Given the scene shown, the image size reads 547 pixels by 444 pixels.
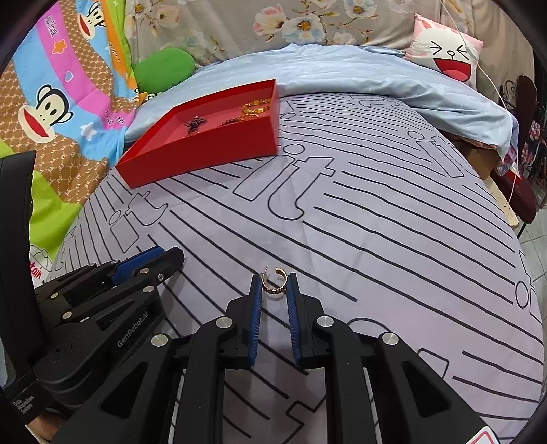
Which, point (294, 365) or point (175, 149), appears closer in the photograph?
point (294, 365)

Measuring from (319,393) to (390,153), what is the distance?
0.241 meters

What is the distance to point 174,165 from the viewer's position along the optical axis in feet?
0.812

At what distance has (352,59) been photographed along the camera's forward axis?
1.802ft

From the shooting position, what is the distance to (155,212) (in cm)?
22.3

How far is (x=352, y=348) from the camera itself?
0.203 ft

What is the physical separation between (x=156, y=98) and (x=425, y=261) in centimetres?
97.8

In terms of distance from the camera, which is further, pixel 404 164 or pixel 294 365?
pixel 404 164

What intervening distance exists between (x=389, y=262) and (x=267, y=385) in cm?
11.5

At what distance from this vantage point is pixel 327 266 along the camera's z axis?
144mm

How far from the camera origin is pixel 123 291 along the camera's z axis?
3.57 inches

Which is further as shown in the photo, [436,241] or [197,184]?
[197,184]

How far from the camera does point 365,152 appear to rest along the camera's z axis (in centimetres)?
21.6

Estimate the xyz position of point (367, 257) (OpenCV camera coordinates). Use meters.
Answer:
(0.066, 0.019, 0.141)

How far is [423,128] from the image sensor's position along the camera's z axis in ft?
0.785

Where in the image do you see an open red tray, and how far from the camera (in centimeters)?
(204, 150), 23.2 centimeters

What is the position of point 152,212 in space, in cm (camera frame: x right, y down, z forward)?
(-14.7, -2.1, 22.6)

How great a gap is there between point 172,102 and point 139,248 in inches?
19.42
